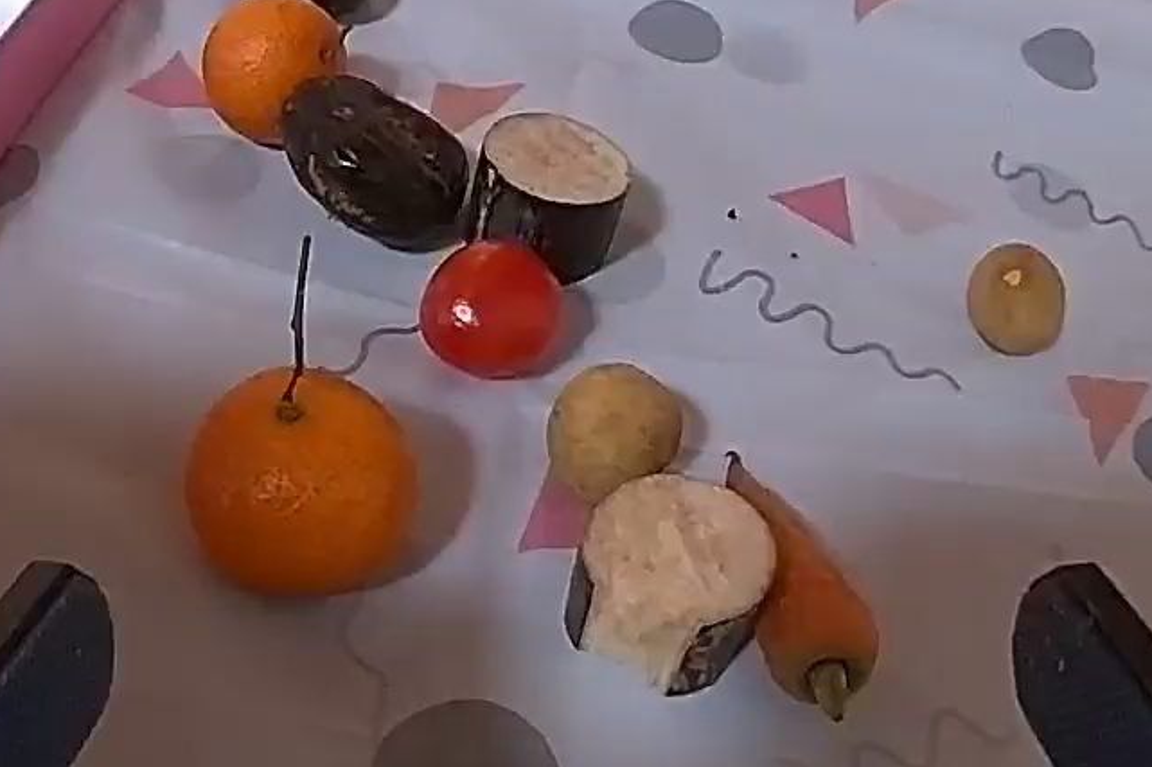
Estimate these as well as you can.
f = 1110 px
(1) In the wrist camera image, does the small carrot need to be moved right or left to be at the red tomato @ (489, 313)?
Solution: Left
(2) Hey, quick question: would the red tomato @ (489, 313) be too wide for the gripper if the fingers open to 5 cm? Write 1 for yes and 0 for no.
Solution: 0
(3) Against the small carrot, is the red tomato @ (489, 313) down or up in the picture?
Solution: Up
